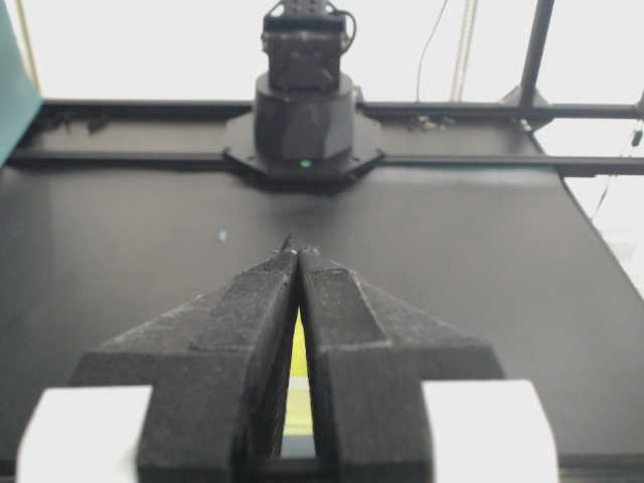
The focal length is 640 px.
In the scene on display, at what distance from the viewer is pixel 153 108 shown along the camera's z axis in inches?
32.52
